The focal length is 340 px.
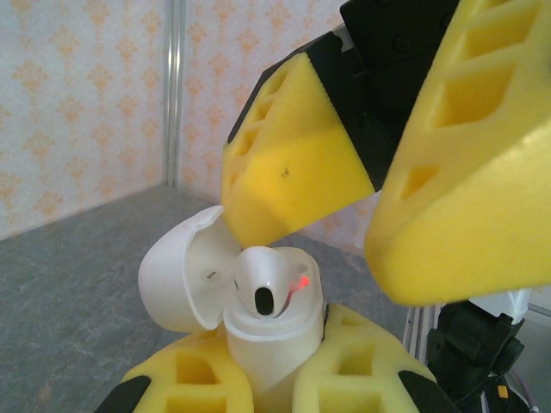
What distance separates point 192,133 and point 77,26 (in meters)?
0.356

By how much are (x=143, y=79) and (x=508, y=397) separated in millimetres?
930

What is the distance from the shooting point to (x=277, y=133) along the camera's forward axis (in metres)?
0.101

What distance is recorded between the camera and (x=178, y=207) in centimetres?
84.7

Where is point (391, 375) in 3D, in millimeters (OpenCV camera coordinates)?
(22, 30, 60)

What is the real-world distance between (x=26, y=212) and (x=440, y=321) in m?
0.751

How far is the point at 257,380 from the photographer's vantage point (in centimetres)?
6.6

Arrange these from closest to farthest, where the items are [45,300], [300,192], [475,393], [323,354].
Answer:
[323,354]
[300,192]
[475,393]
[45,300]

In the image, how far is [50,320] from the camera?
0.469 metres

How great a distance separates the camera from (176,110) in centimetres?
91.1

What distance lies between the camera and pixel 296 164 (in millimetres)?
106

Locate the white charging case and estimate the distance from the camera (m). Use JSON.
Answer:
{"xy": [278, 335], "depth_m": 0.063}

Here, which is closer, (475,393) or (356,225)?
(475,393)

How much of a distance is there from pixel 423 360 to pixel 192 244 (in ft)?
1.829

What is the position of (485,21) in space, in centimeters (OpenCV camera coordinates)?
(3.5, -3.0, 5.5)

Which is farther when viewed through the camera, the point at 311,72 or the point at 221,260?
the point at 311,72

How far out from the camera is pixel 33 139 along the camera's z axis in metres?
0.635

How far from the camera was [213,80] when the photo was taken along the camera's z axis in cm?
85.2

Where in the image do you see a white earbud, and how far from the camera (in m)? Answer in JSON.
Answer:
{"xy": [263, 278], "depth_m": 0.065}
